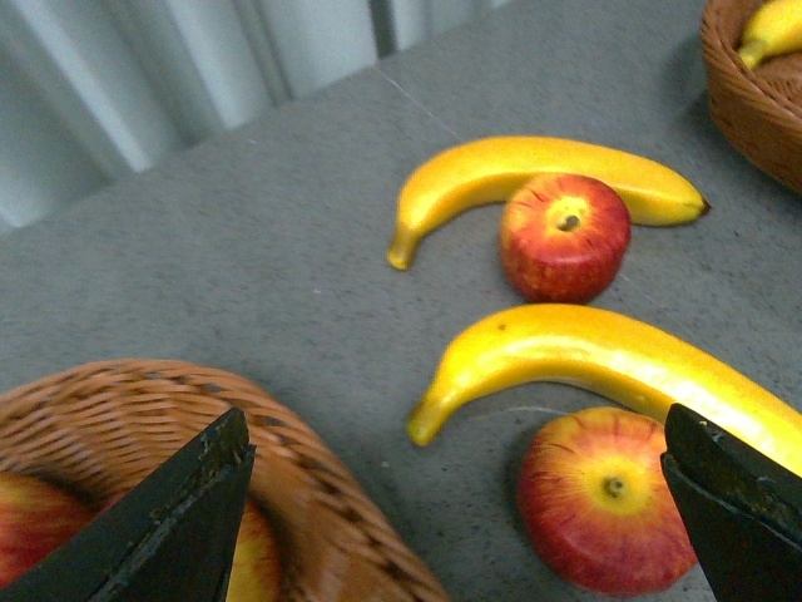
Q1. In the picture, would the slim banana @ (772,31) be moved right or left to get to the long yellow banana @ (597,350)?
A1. Left

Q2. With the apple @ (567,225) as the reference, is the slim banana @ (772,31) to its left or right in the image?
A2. Right

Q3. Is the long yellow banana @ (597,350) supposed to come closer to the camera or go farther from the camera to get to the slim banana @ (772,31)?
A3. Farther

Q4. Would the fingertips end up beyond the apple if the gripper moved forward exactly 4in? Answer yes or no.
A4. No

